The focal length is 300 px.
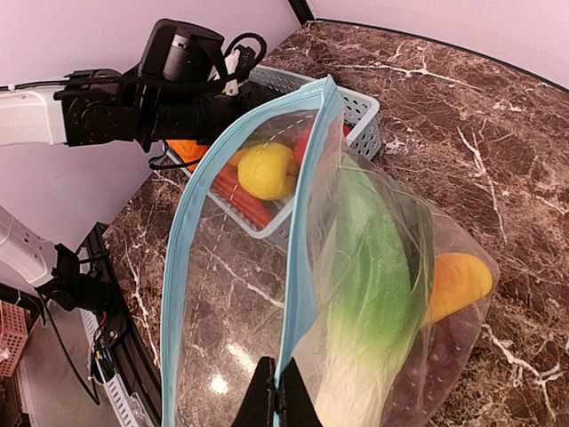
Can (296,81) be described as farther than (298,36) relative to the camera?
No

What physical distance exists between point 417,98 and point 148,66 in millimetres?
363

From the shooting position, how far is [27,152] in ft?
1.496

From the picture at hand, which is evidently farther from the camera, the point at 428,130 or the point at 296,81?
the point at 296,81

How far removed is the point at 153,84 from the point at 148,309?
1.131ft

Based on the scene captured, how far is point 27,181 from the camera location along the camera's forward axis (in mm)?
480

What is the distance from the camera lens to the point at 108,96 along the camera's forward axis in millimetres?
236

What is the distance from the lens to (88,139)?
25.1cm

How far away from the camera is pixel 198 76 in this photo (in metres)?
0.264

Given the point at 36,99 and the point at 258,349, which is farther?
the point at 258,349

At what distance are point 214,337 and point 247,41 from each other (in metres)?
0.603

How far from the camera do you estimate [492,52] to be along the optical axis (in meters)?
0.376

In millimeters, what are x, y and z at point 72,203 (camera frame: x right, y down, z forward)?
(-454, -24, 574)

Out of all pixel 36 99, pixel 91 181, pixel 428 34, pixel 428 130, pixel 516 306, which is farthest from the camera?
pixel 91 181

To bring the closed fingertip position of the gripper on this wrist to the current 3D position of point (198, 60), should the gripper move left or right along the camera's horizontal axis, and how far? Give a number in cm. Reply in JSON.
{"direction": "left", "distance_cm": 7.2}

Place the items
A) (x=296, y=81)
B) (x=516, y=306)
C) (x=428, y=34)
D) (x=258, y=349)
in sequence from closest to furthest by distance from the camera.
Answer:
(x=516, y=306)
(x=258, y=349)
(x=296, y=81)
(x=428, y=34)

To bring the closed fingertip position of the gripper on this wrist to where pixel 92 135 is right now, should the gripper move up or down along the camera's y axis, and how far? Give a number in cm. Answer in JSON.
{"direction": "up", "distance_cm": 12.7}

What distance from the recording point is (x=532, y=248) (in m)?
0.244

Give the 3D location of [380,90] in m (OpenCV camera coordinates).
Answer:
(0.164, -0.195, 0.434)

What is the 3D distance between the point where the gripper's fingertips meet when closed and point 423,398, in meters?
0.231

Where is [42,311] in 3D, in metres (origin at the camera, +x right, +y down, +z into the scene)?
(-0.595, 0.248, 0.589)

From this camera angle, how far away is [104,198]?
0.619m

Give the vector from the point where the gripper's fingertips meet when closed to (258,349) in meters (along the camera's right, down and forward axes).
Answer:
(-0.022, 0.106, 0.241)

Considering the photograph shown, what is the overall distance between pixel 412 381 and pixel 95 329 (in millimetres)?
519

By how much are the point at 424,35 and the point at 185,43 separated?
0.470m

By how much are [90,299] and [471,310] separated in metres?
0.549

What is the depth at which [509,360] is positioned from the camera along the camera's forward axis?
212 mm
